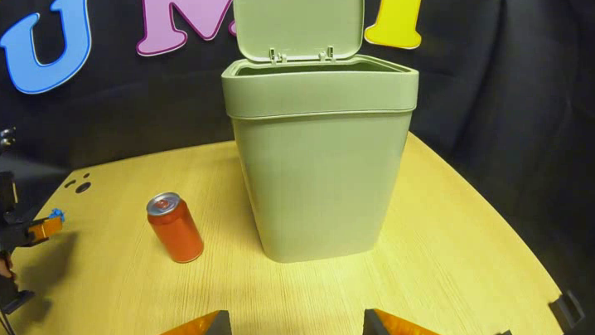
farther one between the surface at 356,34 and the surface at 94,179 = the surface at 94,179
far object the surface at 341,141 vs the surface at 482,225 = the surface at 482,225
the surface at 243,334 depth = 258 mm
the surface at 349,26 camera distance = 362 mm
